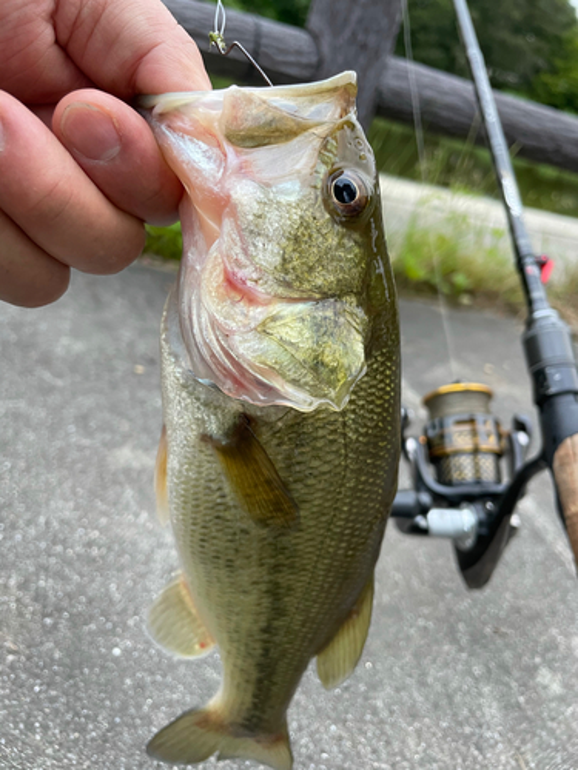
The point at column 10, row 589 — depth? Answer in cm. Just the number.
46.4
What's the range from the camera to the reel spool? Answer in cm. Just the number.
46.4
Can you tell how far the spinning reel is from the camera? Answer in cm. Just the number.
46.1
